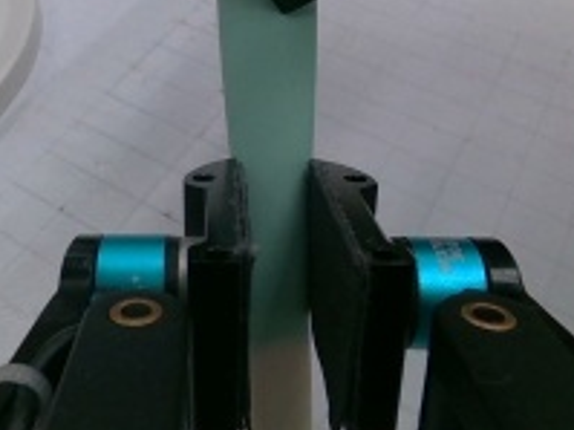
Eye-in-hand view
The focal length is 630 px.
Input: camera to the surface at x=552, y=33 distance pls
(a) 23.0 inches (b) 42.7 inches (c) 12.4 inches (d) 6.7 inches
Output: (c)
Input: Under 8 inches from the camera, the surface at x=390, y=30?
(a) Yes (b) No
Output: (b)
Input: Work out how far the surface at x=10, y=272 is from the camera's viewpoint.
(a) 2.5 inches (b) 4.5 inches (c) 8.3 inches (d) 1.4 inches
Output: (c)
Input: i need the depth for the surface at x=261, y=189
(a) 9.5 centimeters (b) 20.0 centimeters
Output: (a)
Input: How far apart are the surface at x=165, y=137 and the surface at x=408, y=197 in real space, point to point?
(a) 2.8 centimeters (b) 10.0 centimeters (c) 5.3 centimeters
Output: (b)
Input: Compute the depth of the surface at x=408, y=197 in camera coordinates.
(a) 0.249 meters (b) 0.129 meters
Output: (a)
